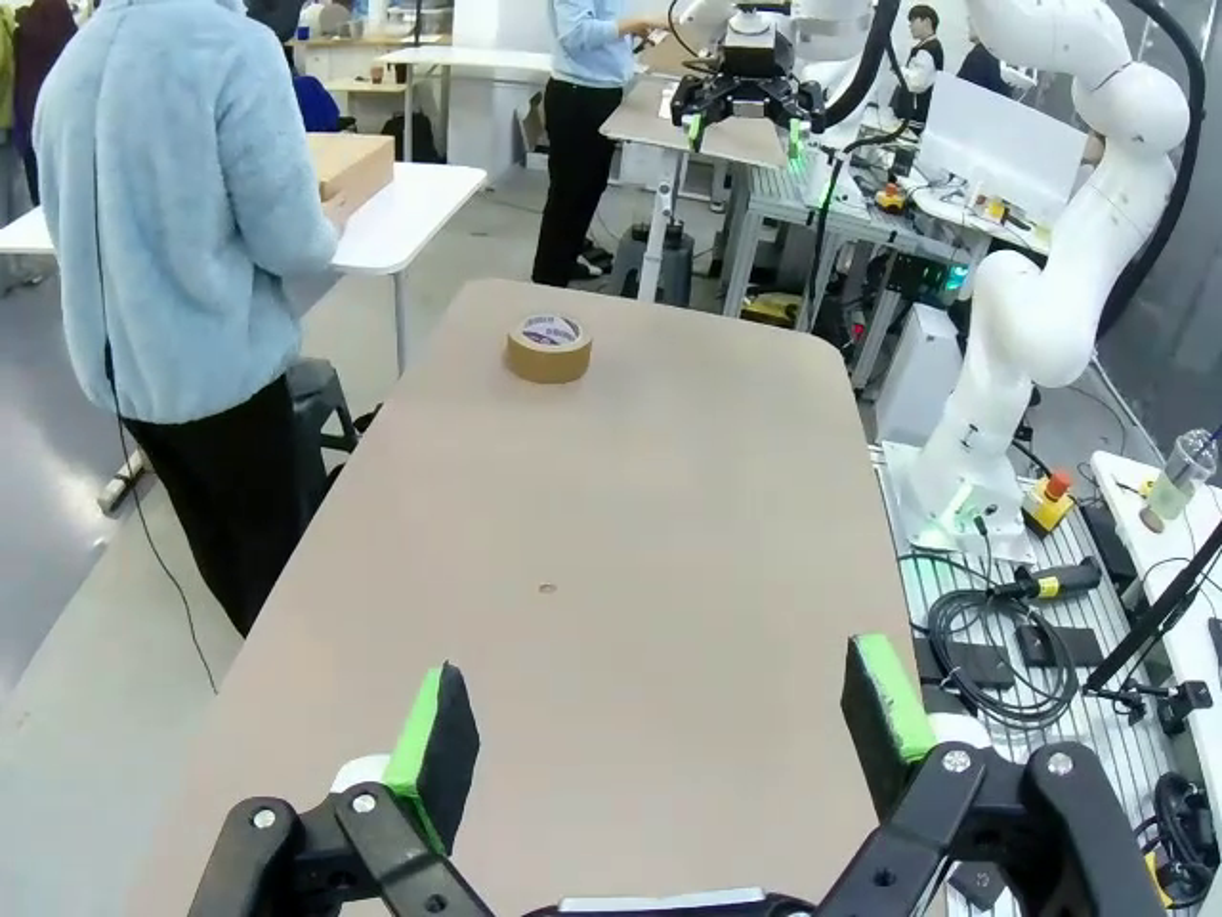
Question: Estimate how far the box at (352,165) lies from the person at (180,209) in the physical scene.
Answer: Close to 640 mm.

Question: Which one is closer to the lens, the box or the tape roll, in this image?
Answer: The tape roll is the nearer one.

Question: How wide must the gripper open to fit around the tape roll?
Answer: 108 mm

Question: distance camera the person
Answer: Looks like 636 mm.

